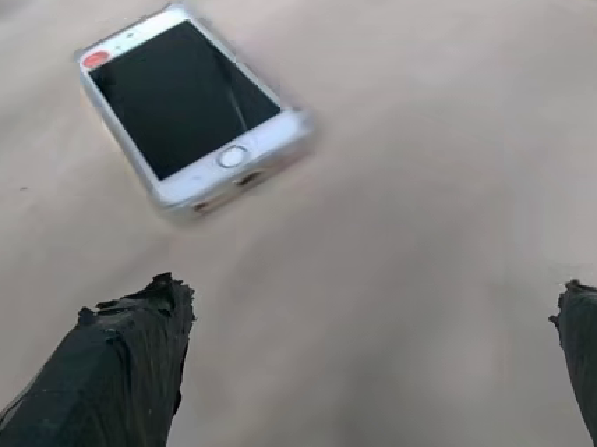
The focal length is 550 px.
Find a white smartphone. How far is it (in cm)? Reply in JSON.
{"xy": [200, 124], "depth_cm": 20.0}
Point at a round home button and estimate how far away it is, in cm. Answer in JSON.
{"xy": [233, 155], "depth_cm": 18.9}
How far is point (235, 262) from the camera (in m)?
0.167
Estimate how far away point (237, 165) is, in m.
0.187
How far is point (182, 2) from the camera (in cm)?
27.3
